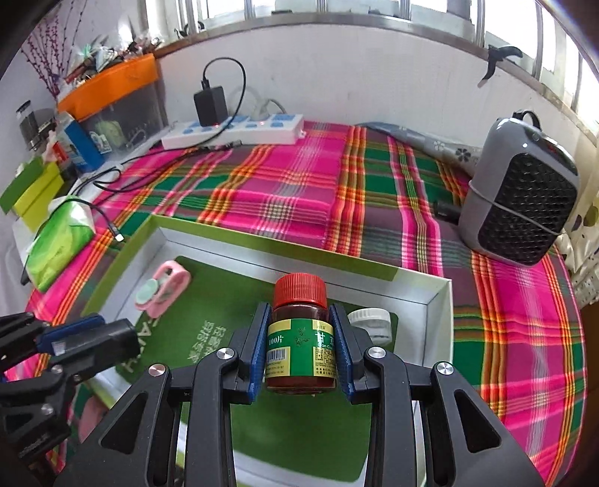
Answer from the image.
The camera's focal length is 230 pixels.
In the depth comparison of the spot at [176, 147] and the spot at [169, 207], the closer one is the spot at [169, 207].
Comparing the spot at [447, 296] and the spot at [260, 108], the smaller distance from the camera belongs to the spot at [447, 296].
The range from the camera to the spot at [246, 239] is 15.7 centimeters.
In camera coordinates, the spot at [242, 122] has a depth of 32.8 centimeters.
